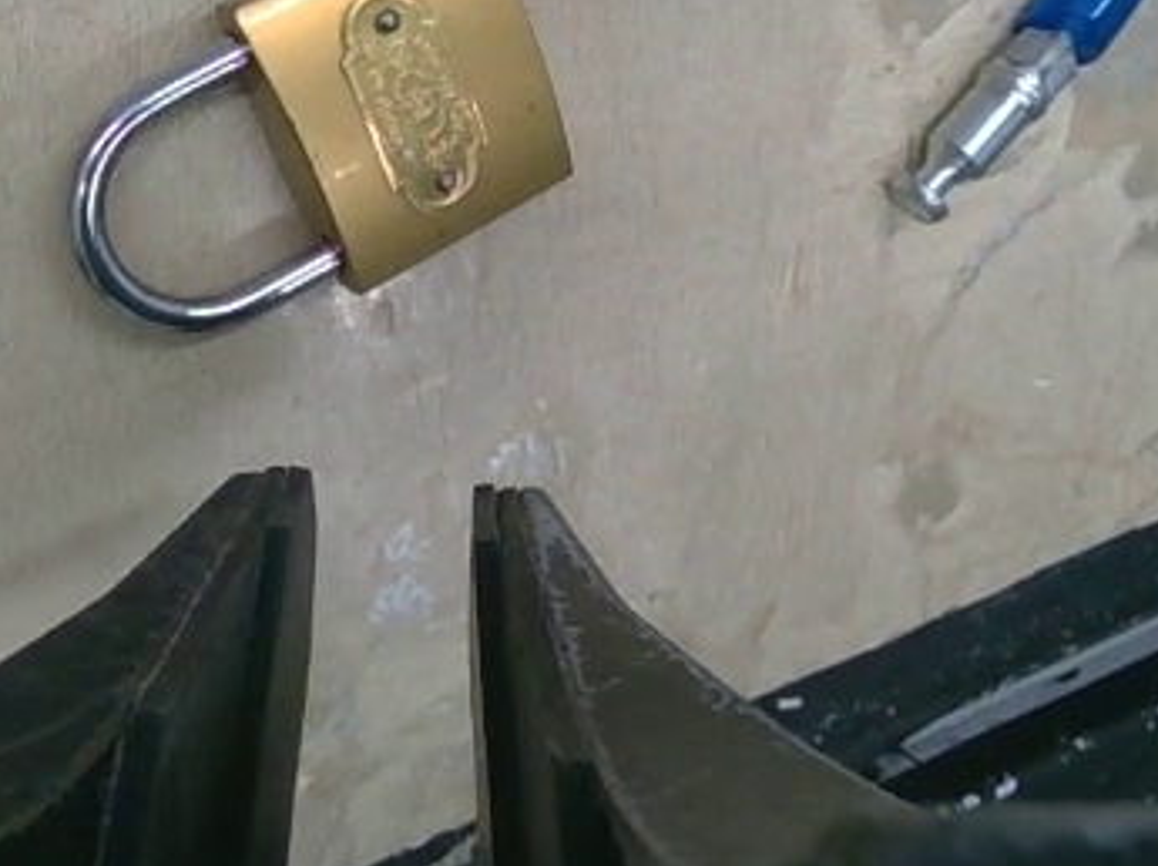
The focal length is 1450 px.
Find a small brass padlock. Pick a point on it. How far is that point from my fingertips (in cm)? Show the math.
Where the fingertips would meet: pixel (387, 511), depth ≈ 14.8 cm
Small brass padlock: pixel (387, 52), depth ≈ 15.9 cm
Ahead = object depth - fingertip depth = 15.9 - 14.8 = 1.1 cm
Right of the fingertips ≈ -0.1 cm
Down from the fingertips ≈ -4.9 cm
Total distance = √(ahead² + right² + down²) = √(1.1² + (-0.1)² + (-4.9)²) = 5.0 cm
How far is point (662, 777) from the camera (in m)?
0.076
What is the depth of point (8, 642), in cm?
17.0
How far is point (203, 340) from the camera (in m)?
0.171
